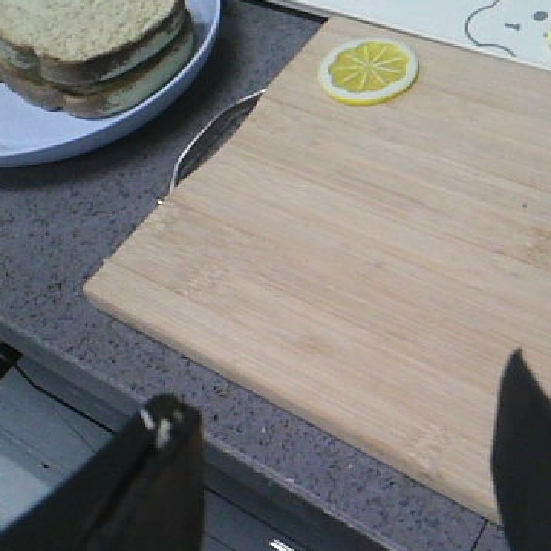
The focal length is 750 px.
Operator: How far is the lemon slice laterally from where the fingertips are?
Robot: right: 1.8 cm
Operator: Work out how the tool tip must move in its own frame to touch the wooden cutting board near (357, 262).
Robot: right: 1.0 cm, then down: 6.6 cm, then forward: 23.4 cm
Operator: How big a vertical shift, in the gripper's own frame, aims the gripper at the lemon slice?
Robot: up: 0.8 cm
